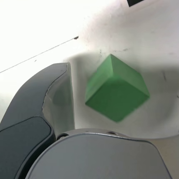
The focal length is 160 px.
the green cube at (118, 92) grip opening (millimetres): 55
estimated depth of the green cube at (118, 92) (millimetres): 135
